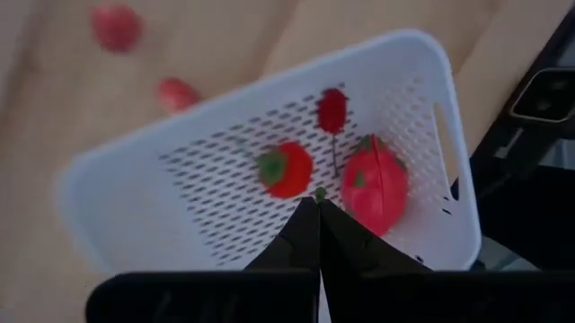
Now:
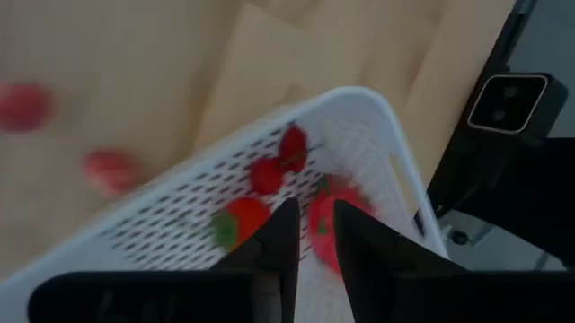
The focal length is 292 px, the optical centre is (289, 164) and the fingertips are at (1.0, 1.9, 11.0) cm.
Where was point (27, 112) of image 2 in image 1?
[121, 31]
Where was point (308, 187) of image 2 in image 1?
[353, 138]
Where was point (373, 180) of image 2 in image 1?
[413, 142]
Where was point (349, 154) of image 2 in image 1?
[394, 115]
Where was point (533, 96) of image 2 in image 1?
out of view
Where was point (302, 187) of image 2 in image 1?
[349, 138]
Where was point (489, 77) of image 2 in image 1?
[538, 71]
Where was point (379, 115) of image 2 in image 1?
[434, 65]
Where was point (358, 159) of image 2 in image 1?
[403, 119]
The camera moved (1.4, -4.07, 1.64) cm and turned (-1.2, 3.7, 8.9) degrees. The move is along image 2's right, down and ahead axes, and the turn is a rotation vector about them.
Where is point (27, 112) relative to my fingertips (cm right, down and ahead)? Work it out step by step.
Same point in image 1: (121, 31)
Lens distortion: small
Corrected for the turn = (121, 31) rotated by (1.2, -3.7, -8.9) degrees = (73, 48)
Parallax in y = 48 - 112 = -64 px
Pixels from centre = 48 - 164 = -116 px
Depth = (focal length * move down - pixels from centre * move ahead) / parallax = (292 * (-4.07) - (-116) * 1.64) / (-64) = (-1188.44 - (-190.24)) / (-64) = -998.2 / (-64) = 15.6 cm
Right of the camera ≈ -14.2 cm
Down from the camera ≈ -2.8 cm
From the fingertips = (right, down, depth) - fingertips = (-14.2, -2.8, 15.6) - (1.0, 1.9, 11.0) = (-15.2, -4.7, 4.6) cm
Between the fingers? no
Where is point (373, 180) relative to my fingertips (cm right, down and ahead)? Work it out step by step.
Same point in image 1: (413, 142)
Lens distortion: small
Corrected for the turn = (413, 142) rotated by (1.2, -3.7, -8.9) degrees = (386, 119)
Parallax in y = 119 - 180 = -61 px
Pixels from centre = 119 - 164 = -45 px
Depth = (focal length * move down - pixels from centre * move ahead) / parallax = (292 * (-4.07) - (-45) * 1.64) / (-61) = (-1188.44 - (-73.8)) / (-61) = -1114.64 / (-61) = 18.3 cm
Right of the camera = (x - centre x) * depth / focal length = (373 - 289) * 18.3 / 292 = 5.3 cm
Down from the camera = (y - centre y) * depth / focal length = (180 - 164) * 18.3 / 292 = 1.0 cm
From the fingertips = (right, down, depth) - fingertips = (5.3, 1.0, 18.3) - (1.0, 1.9, 11.0) = (4.3, -0.9, 7.3) cm
Between the fingers? no
